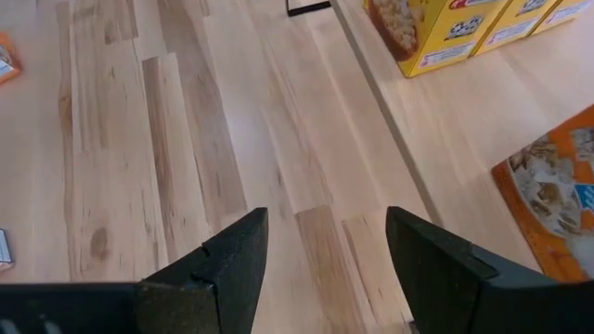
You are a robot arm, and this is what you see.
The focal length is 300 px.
Relative to the TCP, is the yellow box at [555, 17] off to the right? Return a boolean. true
Along the approach direction, how far is the yellow box at [555, 17] past the fingertips? Report lengths in cm. Something like 12.2 centimeters.
wrist cam says up or down from the gripper axis for the yellow box at [555, 17]? Nudge it up.
